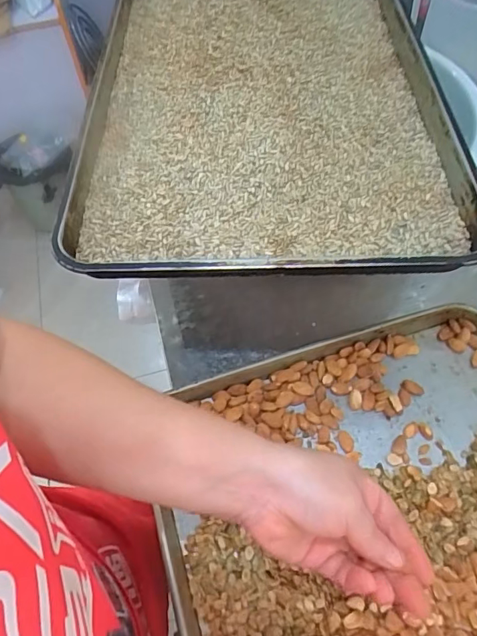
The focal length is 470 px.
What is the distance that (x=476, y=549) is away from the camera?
440 millimetres

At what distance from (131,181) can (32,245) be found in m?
1.251

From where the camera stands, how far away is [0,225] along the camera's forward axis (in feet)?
5.222

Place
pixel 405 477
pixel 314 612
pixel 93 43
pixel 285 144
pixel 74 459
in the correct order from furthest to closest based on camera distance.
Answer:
pixel 93 43, pixel 285 144, pixel 405 477, pixel 314 612, pixel 74 459

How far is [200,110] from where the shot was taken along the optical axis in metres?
0.560

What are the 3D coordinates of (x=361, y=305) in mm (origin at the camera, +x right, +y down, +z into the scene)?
(150, -17, 589)

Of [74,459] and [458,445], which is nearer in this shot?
[74,459]

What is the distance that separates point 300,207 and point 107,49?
0.335m

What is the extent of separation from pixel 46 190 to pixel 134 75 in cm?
100.1

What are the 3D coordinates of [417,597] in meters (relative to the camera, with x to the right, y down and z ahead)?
(0.110, 0.172, 0.313)

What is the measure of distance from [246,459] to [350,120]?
16.55 inches

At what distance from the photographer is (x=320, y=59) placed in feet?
2.016

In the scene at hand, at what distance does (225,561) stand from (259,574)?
3.1cm

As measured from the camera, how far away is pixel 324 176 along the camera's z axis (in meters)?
0.499

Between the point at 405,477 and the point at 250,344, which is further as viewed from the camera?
the point at 250,344

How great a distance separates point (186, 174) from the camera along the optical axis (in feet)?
1.636

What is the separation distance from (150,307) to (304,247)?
12.21 inches

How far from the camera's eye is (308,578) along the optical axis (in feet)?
1.408

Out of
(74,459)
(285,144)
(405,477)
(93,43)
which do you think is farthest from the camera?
(93,43)

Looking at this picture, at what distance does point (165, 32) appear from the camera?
0.652 m

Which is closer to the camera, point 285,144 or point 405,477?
point 405,477

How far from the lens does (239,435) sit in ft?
1.048

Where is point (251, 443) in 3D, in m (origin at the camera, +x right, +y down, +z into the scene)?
(0.008, 0.081, 0.316)
